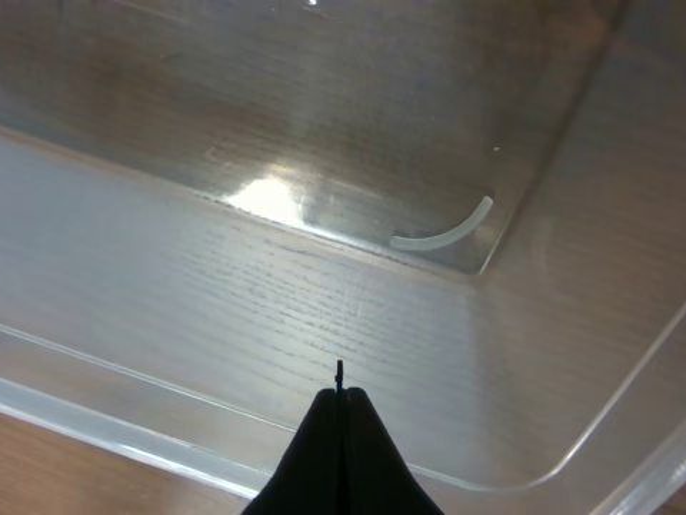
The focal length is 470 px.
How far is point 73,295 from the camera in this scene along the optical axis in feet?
0.69

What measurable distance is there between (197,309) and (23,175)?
0.294 ft

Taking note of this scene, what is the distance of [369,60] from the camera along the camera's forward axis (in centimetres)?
14.8

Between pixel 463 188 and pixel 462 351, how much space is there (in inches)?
2.68

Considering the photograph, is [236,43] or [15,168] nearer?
[236,43]

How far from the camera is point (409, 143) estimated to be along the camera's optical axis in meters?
0.16

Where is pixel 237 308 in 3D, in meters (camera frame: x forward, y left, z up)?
(0.198, 0.045, -0.022)

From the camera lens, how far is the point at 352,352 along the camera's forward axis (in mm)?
198

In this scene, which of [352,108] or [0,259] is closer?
[352,108]

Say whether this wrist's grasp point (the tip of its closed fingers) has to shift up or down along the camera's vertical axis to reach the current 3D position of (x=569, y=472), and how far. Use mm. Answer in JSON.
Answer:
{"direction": "down", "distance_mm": 58}

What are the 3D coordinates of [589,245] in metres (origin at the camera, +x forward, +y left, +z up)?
(0.162, -0.086, 0.004)

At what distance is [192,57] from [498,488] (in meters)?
0.21

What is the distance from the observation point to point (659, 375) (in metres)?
0.18

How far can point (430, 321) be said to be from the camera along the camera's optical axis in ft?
0.61

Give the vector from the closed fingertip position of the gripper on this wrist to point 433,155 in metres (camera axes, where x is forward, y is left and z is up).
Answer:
(0.062, -0.032, 0.069)

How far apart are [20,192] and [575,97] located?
21.3cm

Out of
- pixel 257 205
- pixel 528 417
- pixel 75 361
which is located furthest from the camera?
pixel 75 361

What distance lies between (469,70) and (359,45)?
3.6 cm

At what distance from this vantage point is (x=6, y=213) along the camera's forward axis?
0.647 ft

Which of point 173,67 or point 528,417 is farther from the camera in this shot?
point 528,417

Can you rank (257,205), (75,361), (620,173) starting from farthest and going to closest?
1. (75,361)
2. (257,205)
3. (620,173)

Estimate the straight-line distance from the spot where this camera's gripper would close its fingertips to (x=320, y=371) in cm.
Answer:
11.1

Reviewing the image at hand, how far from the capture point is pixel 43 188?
0.19 m

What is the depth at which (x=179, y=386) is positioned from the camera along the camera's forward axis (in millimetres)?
223

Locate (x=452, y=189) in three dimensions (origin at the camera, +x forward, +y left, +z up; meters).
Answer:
(0.161, -0.038, 0.024)

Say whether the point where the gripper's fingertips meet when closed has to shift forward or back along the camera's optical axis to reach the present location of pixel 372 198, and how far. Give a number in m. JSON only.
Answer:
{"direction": "forward", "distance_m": 0.072}
